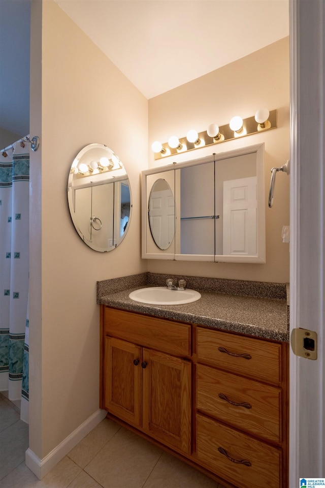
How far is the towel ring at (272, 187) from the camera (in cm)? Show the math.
Opposite edges: (289, 161), (268, 202)
Physical size ~ 25.3 cm
Size in the image = sqrt((289 - 268)**2 + (202 - 161)**2) = 46 px
Focal length ~ 220 px
Depth = focal length * physical size / size in the image = 220 * 25.3 / 46 = 121.0 cm
